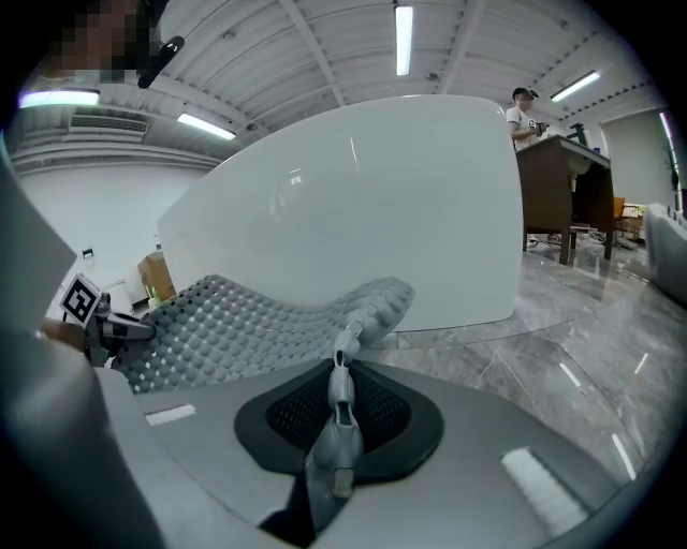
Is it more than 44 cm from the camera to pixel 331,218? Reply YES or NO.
NO.
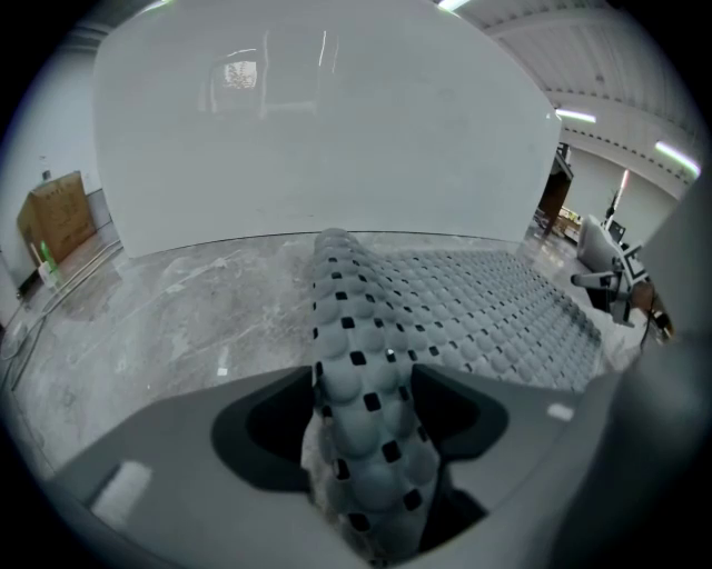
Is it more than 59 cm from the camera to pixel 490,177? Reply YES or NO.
NO.
